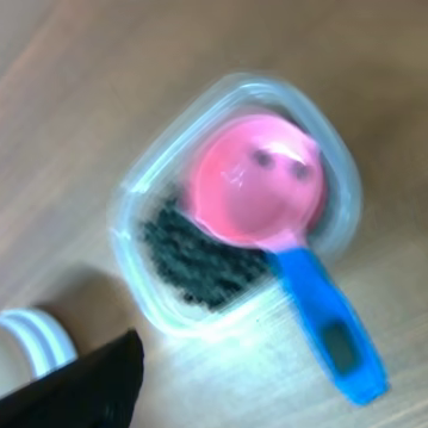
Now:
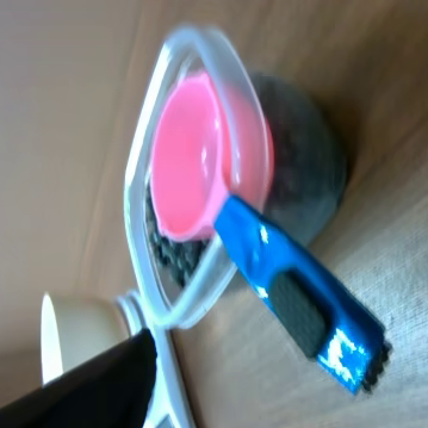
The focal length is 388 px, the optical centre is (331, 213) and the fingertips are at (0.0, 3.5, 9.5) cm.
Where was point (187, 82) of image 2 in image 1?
[275, 121]
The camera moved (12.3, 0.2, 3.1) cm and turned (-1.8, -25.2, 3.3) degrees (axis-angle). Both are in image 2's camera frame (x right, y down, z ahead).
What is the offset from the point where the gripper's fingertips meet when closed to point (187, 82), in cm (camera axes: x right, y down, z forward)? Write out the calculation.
In image 1: (275, 121)
Lens distortion: small
Without the rotation = (275, 121) rotated by (1.8, 25.2, -3.3) degrees = (444, 103)
Parallax in x = 444 - 187 = 257 px
Pixels from centre = 444 - 331 = 113 px
Depth = (focal length · move right - pixels from centre · move ahead) / parallax = (388 · 12.3 - 113 · 3.1) / 257 = (4772.4 - 350.3) / 257 = 4422.1 / 257 = 17.2 cm
Right of the camera = (x - centre x) · depth / focal length = (187 - 331) · 17.2 / 388 = -6.4 cm
Down from the camera = (y - centre y) · depth / focal length = (82 - 213) · 17.2 / 388 = -5.8 cm
Offset = (right, down, depth) - fingertips = (-6.4, -5.8, 17.2) - (0.0, 3.5, 9.5) = (-6.4, -9.3, 7.7) cm
Between the fingers? no
